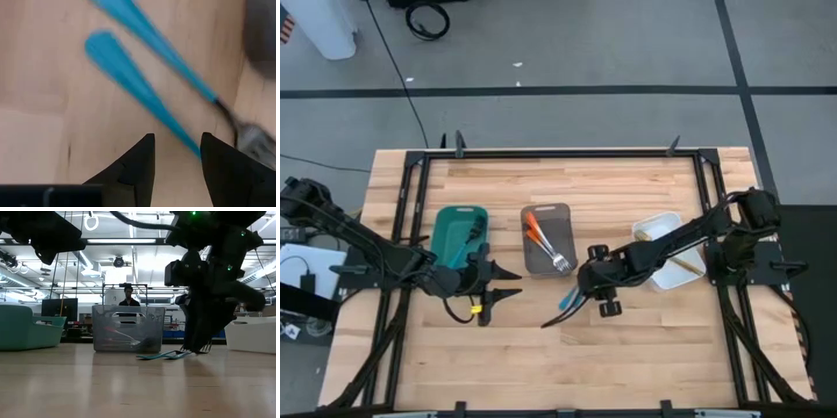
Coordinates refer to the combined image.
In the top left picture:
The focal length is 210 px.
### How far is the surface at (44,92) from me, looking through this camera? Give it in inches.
4.7 inches

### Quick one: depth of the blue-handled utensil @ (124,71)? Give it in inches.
4.6 inches

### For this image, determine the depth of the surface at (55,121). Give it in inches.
4.7 inches

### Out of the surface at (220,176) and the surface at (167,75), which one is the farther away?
The surface at (167,75)

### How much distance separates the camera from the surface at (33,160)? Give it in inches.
4.7 inches

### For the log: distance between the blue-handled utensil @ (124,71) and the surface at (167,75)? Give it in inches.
0.9 inches

